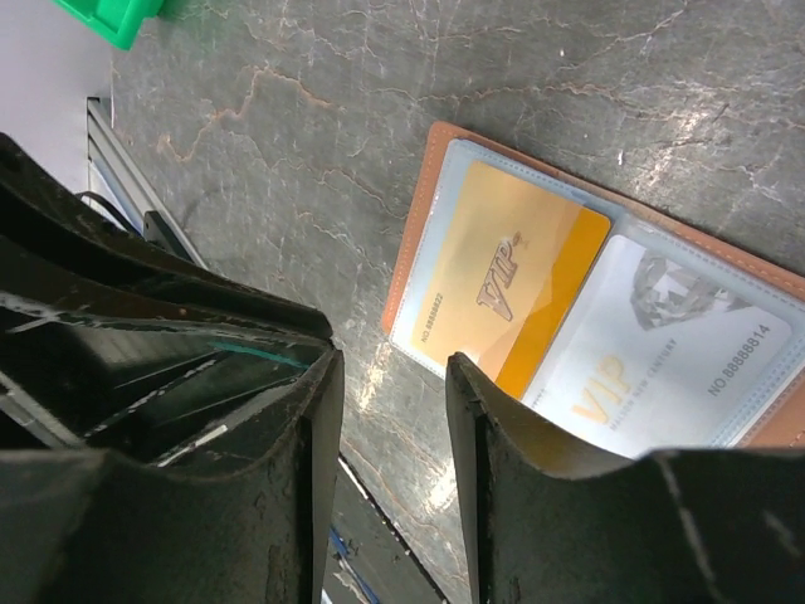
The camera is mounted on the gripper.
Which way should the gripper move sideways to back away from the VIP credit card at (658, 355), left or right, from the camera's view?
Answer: left
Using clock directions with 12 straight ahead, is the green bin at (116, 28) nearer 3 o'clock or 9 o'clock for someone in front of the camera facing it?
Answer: 3 o'clock
